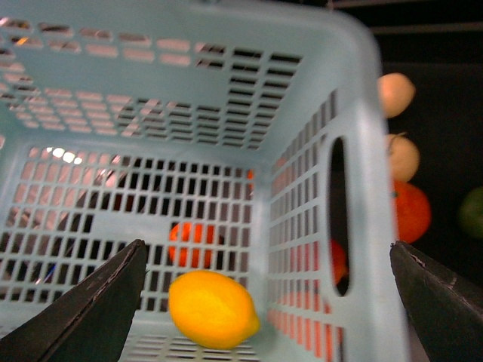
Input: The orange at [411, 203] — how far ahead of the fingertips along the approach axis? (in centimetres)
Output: approximately 26.0 centimetres
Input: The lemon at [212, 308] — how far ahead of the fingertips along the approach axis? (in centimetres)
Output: approximately 9.7 centimetres
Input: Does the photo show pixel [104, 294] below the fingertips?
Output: yep
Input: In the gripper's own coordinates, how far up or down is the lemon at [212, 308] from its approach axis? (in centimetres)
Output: down 15.6 centimetres
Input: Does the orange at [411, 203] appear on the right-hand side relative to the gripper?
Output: yep
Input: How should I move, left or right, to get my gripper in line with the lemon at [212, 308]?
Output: left
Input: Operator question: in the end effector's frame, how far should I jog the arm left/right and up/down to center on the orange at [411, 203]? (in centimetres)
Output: right 22.0 centimetres / down 15.3 centimetres
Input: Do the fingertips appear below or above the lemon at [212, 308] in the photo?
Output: above
